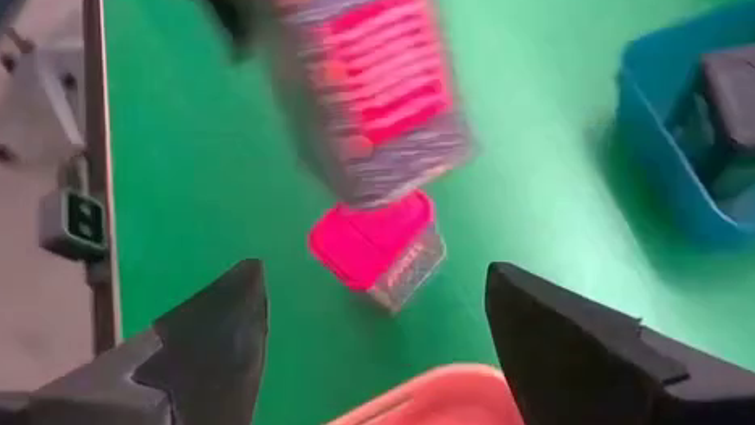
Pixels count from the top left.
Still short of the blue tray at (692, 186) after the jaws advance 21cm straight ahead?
No
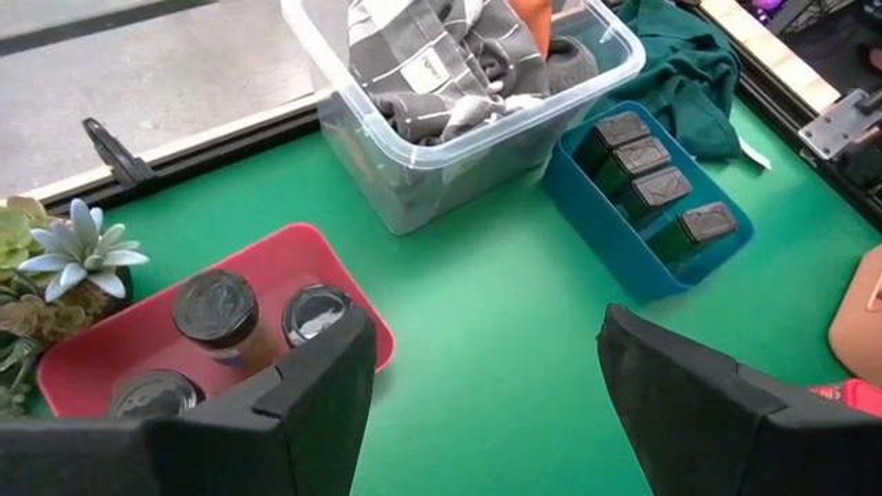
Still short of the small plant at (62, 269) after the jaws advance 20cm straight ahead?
No
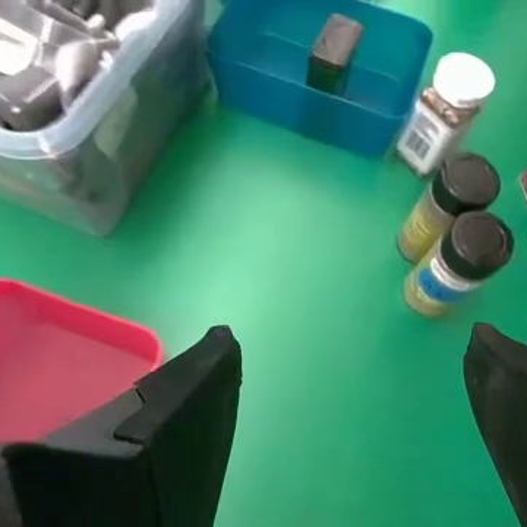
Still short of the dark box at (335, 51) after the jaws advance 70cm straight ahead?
No
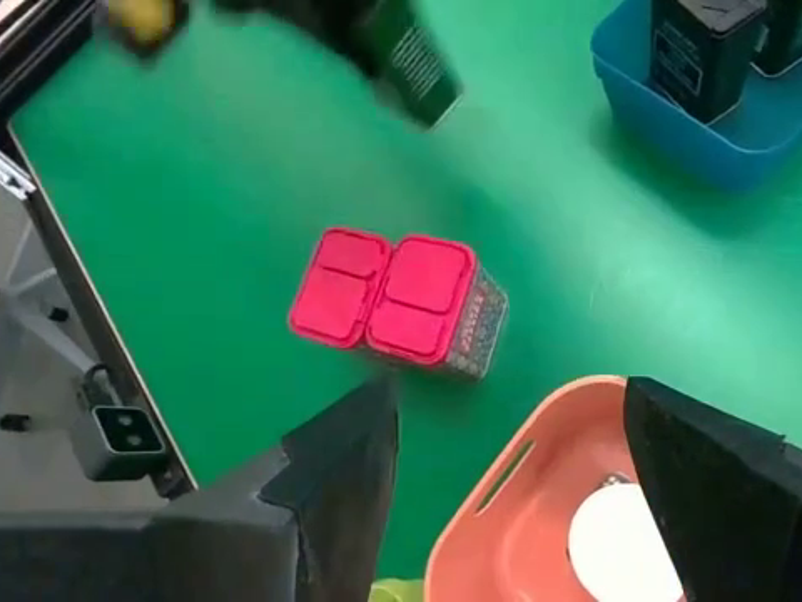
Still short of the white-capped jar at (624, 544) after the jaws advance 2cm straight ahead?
Yes
